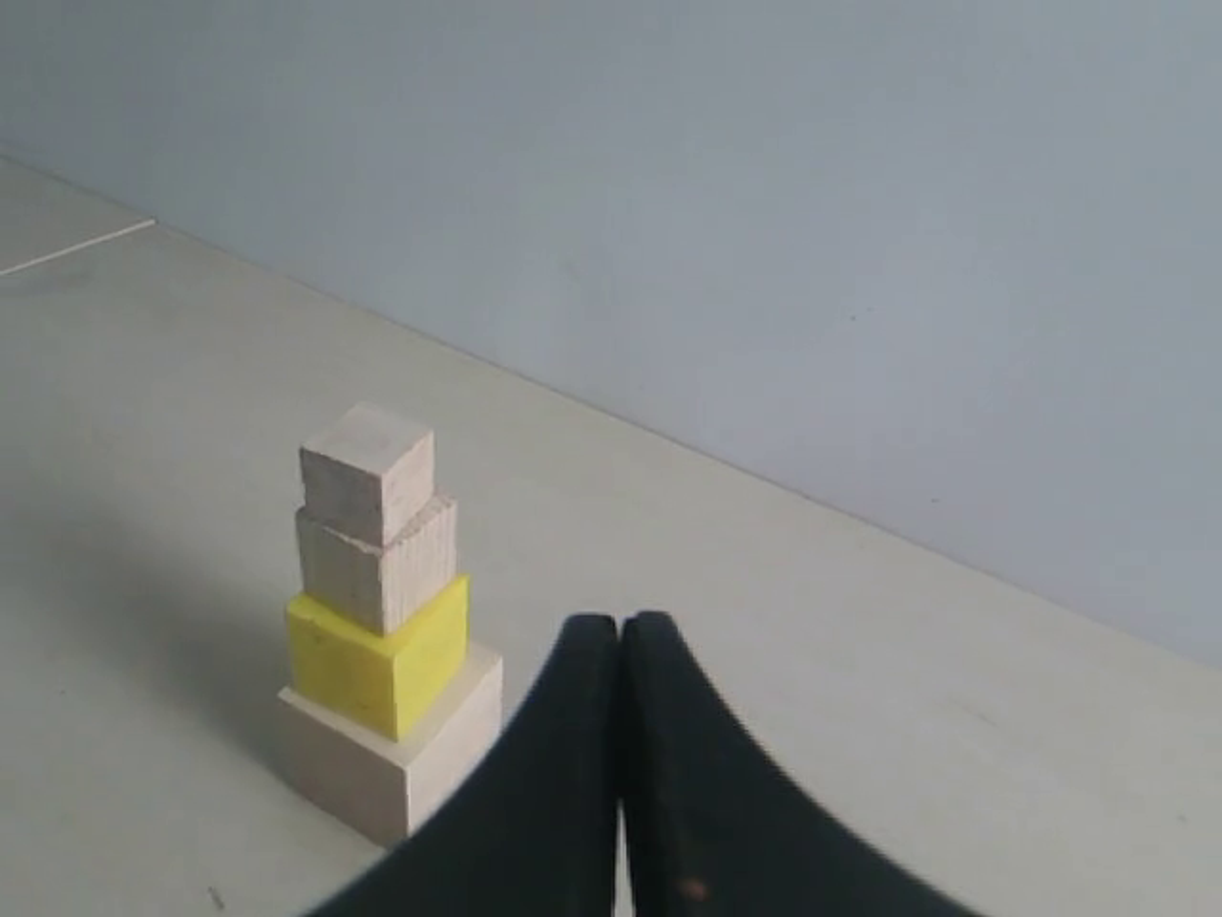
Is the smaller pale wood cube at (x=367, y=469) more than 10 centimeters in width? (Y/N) N
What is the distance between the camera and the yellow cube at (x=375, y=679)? 0.426 meters
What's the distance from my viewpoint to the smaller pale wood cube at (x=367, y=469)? 0.374 meters
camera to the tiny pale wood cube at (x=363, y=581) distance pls 0.404 meters
